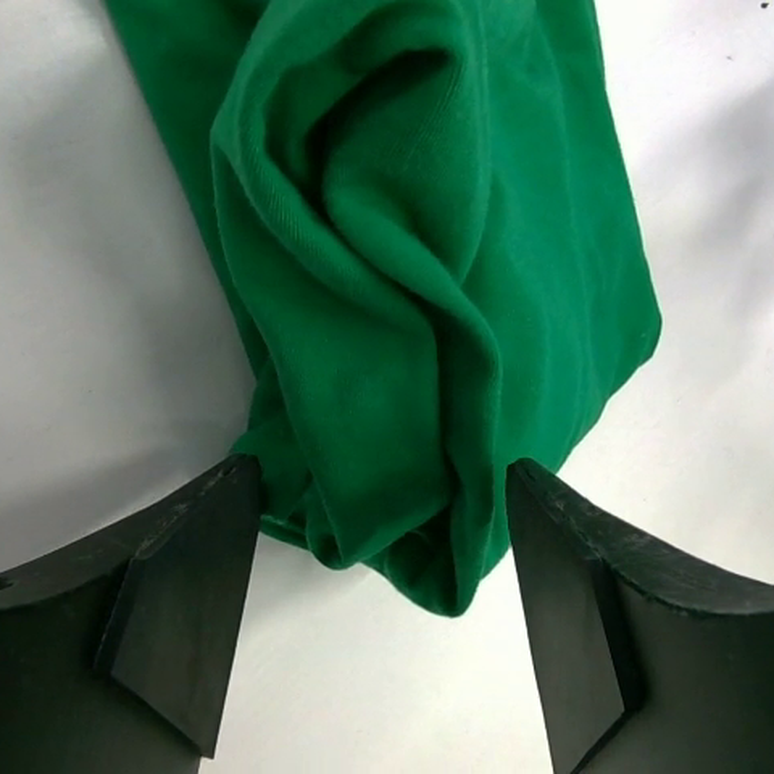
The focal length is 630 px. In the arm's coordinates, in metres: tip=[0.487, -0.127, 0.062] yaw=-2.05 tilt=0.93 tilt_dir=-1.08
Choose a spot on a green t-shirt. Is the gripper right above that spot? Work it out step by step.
Green t-shirt: at (421, 242)
Going straight down, the gripper lands at: (384, 464)
Offset right in the image ≈ -0.004 m
Offset up in the image ≈ 0.050 m
Image right, in the arm's axes = (cos(yaw), sin(yaw)) = (cos(-2.05), sin(-2.05)) = (-0.461, -0.887)
Image up, in the arm's axes = (-sin(yaw), cos(yaw)) = (0.887, -0.461)
Move = offset right × image right + offset up × image up = -0.004 × (-0.461, -0.887) + 0.050 × (0.887, -0.461) = (0.046, -0.020) m
New position = tip + move = (0.487, -0.127) + (0.046, -0.020) = (0.533, -0.147) m
Length of the move = √(0.046² + (-0.020)²) = 0.050 m
Lined up (within 0.02 m)? 0.050 ≥ 0.02, so no
